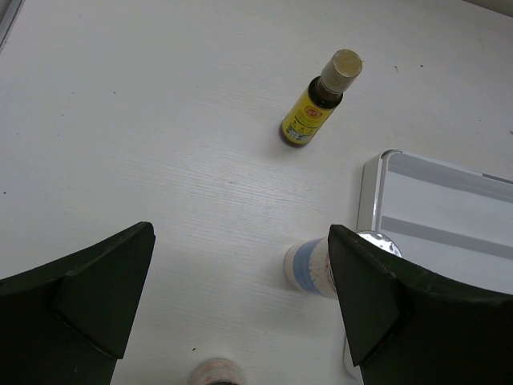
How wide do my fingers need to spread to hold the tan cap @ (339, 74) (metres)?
0.026
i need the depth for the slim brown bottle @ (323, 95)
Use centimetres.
30.2
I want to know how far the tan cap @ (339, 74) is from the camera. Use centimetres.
26.8
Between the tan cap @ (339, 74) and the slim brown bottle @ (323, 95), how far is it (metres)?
0.035
